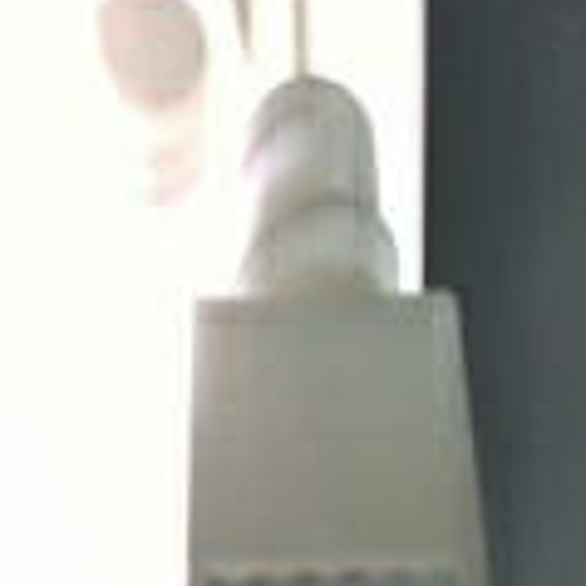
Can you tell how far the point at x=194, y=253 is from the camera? Approximately 17.5 cm.
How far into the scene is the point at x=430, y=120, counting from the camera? Approximately 17.7 cm.
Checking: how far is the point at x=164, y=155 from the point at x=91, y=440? Approximately 4.6 cm.
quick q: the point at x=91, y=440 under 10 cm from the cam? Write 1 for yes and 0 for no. 0
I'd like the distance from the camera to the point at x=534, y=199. Approximately 18.8 cm.
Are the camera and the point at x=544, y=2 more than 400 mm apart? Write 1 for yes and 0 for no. 0
